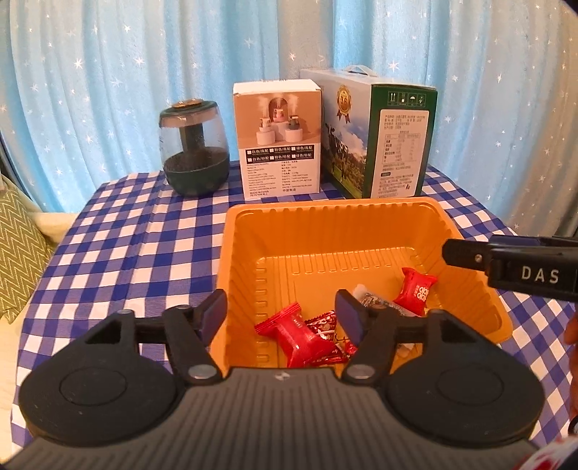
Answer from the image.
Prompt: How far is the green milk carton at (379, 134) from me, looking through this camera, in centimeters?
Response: 33.8cm.

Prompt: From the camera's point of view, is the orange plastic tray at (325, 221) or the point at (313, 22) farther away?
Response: The point at (313, 22).

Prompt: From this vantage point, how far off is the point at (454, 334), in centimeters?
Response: 7.4cm.

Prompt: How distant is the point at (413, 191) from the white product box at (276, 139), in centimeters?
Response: 24.5cm.

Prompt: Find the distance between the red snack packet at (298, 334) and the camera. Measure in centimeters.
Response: 22.2cm.

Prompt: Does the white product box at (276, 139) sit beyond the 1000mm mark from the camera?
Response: Nope.

